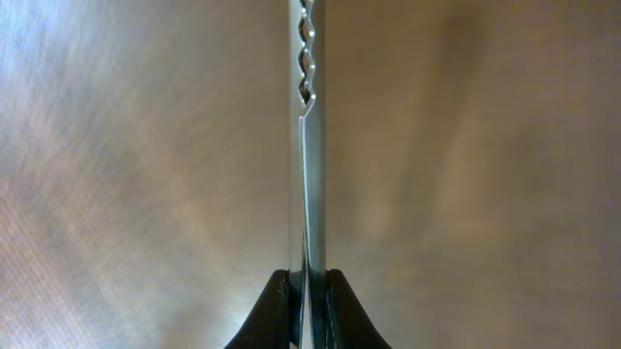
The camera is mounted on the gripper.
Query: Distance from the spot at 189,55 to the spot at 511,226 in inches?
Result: 6.3 inches
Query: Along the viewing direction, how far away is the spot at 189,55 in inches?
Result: 4.6 inches
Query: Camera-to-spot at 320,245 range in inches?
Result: 5.6 inches
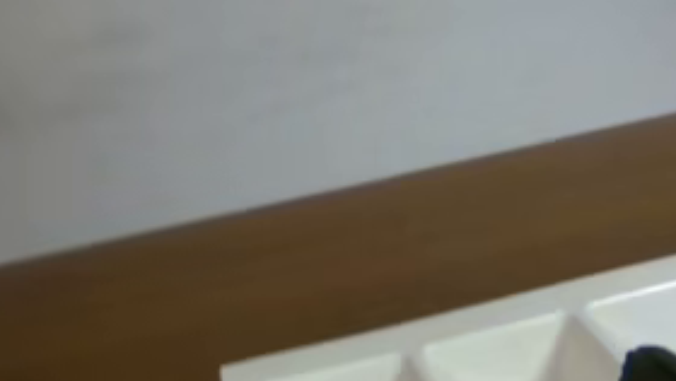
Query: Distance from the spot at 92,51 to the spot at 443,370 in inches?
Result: 14.1 inches
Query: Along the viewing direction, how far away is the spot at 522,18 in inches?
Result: 25.2 inches
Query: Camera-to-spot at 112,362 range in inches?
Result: 19.4 inches
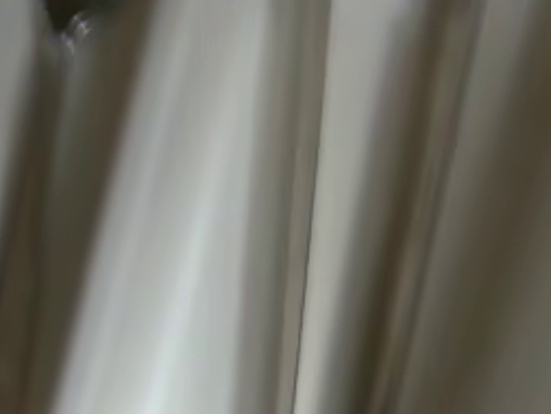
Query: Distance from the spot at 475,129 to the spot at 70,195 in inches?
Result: 4.1 inches
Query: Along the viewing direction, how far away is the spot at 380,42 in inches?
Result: 7.1 inches
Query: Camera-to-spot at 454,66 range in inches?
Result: 7.1 inches
